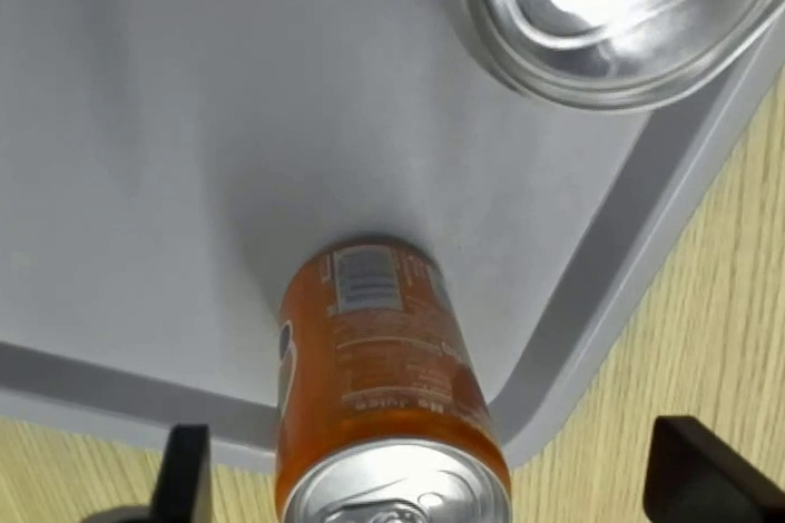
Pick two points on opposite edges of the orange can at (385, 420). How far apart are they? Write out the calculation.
Actual size ≈ 5.3 cm
Opposite edges: (278, 424), (490, 417)
Size in pixels = √((490 - 278)² + (424 - 417)²) = 212 px
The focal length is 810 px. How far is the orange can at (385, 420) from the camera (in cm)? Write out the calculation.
Depth = focal length × actual size / size in pixels = 810 × 5.3 / 212 = 20.2 cm
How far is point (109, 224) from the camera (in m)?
0.263
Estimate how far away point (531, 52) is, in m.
0.133
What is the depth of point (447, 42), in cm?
23.1
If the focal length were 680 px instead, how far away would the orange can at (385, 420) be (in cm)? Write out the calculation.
Depth = focal length × actual size / size in pixels = 680 × 5.3 / 212 = 17.0 cm
